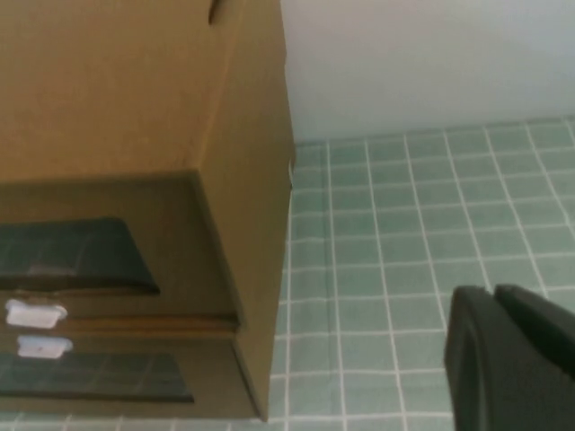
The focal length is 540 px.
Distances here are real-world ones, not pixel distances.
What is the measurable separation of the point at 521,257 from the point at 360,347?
186 mm

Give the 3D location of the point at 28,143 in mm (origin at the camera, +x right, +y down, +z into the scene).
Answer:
(-138, -43, 300)

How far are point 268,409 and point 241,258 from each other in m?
0.175

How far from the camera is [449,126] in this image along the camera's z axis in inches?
26.77

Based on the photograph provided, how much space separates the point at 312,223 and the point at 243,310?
0.270 metres

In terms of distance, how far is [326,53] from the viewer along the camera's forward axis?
608 mm

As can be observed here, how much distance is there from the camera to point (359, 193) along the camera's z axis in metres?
0.628

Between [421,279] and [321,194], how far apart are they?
0.164m

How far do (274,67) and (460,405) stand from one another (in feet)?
1.496

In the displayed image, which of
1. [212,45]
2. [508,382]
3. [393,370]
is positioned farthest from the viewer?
[393,370]

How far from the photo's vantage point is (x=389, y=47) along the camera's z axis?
1.970 ft

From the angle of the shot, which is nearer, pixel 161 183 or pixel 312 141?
pixel 161 183

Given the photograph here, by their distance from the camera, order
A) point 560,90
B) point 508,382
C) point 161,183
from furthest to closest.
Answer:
point 560,90
point 161,183
point 508,382

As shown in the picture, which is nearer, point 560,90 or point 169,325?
point 169,325

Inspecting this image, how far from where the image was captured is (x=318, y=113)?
0.671 m

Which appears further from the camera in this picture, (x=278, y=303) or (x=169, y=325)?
(x=278, y=303)

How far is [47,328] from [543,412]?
353mm

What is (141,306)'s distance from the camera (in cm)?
35.1

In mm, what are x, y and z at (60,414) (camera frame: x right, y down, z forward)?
(-195, 172, 486)

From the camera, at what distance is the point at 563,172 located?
1.985 ft

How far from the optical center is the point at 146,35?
36.7cm

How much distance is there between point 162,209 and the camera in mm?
284

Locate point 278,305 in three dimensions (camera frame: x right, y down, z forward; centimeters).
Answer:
(-0.1, 8.3, 53.4)
